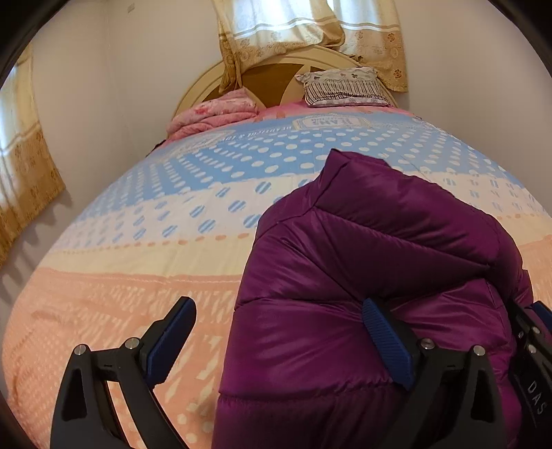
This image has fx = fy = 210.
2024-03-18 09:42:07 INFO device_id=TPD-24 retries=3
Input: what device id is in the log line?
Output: the device id is TPD-24.
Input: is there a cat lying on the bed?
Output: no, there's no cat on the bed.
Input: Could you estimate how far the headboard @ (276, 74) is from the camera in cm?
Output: 121.6 cm
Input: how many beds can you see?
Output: just one
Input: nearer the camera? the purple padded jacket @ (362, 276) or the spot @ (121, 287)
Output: the purple padded jacket
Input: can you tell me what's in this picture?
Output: a shiny purple quilted item is held up close by dark gripper fingers, with a patterned bed and gold curtains behind it.
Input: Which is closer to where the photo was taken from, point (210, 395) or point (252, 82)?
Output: point (210, 395)
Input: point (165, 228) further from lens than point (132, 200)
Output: no
